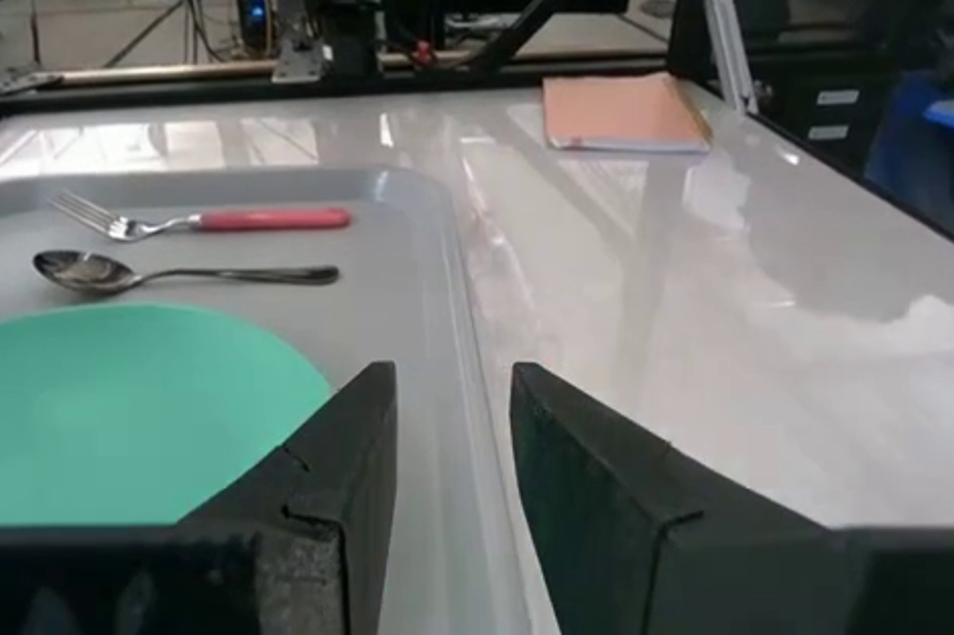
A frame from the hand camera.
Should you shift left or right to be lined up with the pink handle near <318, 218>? Easy: left.
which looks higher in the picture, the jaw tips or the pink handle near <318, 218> The pink handle near <318, 218> is higher in the picture.
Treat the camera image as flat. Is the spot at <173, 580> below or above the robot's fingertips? In the camera image, the spot at <173, 580> is below the robot's fingertips.
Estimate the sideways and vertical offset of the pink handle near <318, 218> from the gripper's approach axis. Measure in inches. It's 2.4 inches to the left and 2.2 inches down in the gripper's frame.
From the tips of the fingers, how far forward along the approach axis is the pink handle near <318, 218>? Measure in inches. About 12.7 inches.
